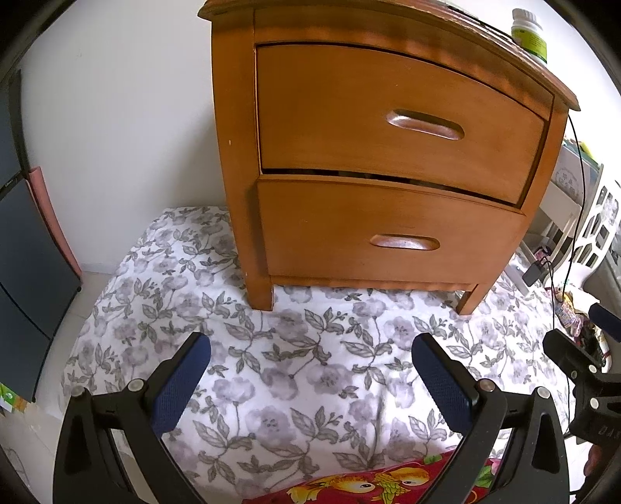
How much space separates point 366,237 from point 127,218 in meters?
1.261

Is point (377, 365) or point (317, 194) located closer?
point (317, 194)

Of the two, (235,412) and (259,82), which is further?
(235,412)

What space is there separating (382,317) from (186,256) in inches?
17.75

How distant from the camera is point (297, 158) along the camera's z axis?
25.1 cm

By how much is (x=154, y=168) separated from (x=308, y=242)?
2.951 feet

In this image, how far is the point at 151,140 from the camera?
70.5 cm

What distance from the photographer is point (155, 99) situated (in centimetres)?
58.4

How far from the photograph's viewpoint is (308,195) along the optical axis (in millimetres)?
270

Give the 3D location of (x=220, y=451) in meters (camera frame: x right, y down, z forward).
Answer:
(-0.125, 0.259, 0.241)

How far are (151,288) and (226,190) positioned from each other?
32.1 centimetres

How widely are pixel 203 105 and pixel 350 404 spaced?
940 millimetres

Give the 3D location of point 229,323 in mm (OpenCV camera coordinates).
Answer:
(-141, 100, 394)

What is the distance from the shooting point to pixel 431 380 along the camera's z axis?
8.5 centimetres

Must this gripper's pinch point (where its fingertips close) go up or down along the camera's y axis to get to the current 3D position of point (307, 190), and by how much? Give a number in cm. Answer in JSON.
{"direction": "up", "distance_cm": 12.1}

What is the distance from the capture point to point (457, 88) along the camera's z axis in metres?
0.172

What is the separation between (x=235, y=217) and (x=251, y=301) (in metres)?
0.161

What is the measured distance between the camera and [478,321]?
1.311 feet

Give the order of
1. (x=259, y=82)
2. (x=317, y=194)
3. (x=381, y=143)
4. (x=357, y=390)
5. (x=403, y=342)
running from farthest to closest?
(x=403, y=342)
(x=357, y=390)
(x=317, y=194)
(x=381, y=143)
(x=259, y=82)

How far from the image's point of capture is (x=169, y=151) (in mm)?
749

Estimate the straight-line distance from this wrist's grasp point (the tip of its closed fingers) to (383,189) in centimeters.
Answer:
19.7

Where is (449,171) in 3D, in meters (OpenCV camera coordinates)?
(0.172, -0.117, 0.239)

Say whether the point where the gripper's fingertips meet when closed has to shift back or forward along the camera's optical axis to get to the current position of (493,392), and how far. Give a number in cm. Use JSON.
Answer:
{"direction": "back", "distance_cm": 7.6}

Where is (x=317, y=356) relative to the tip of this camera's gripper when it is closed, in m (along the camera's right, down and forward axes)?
(0.012, 0.108, 0.229)

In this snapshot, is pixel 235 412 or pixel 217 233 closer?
pixel 235 412

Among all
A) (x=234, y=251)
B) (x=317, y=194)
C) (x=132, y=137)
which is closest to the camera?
(x=317, y=194)

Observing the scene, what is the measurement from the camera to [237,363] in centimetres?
34.3
